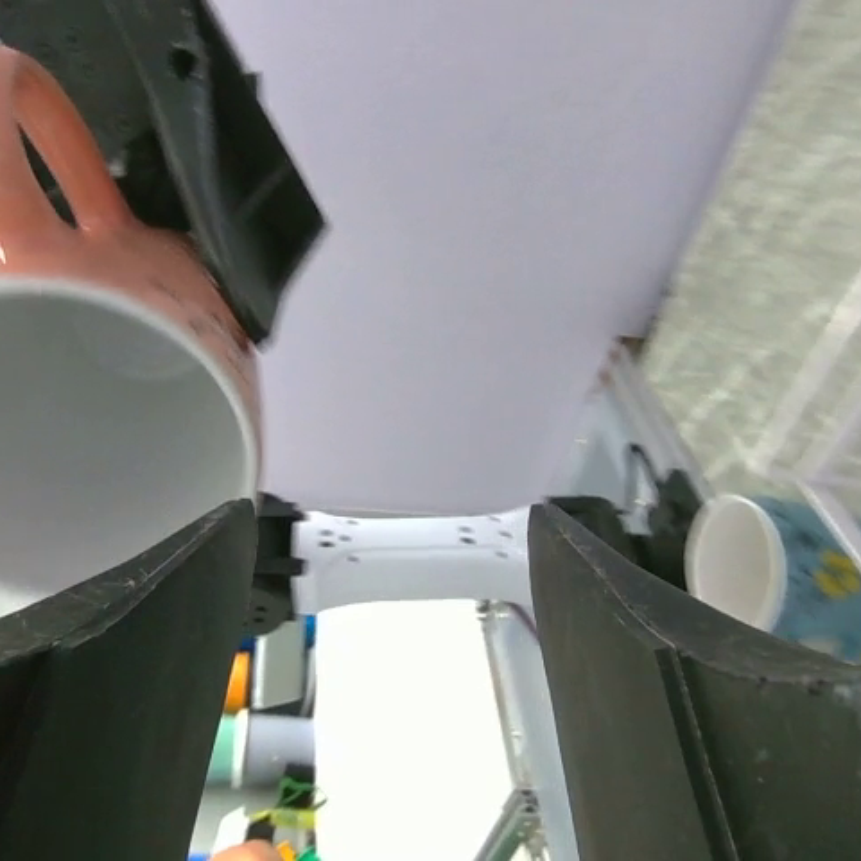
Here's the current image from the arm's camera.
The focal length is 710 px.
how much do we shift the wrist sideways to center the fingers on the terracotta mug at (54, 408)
About 8.4 centimetres left, I think.

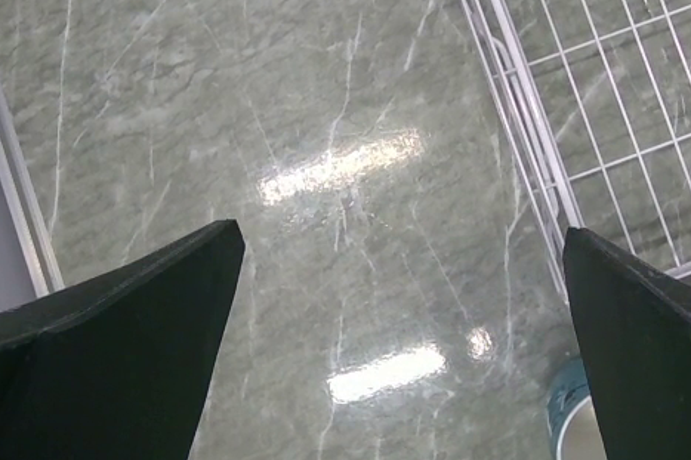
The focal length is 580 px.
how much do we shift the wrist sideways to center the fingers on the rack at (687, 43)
About 20.7 centimetres right, I think.

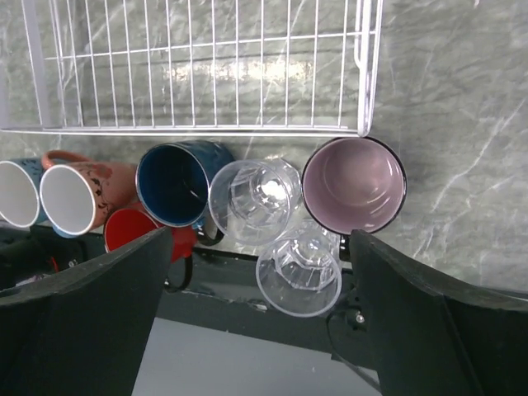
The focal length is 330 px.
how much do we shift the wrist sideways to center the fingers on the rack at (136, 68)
About 16.8 centimetres left, I think.

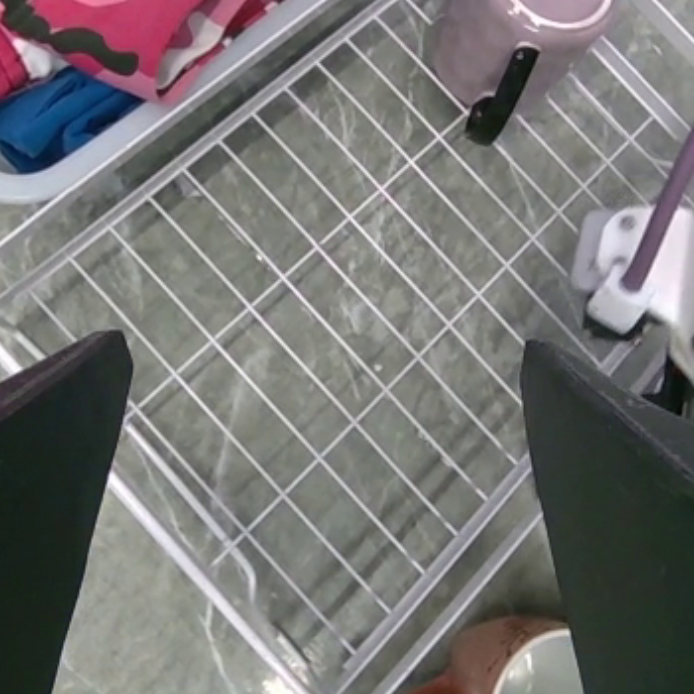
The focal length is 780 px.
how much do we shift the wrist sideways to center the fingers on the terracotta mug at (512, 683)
About 7.9 centimetres right, I think.

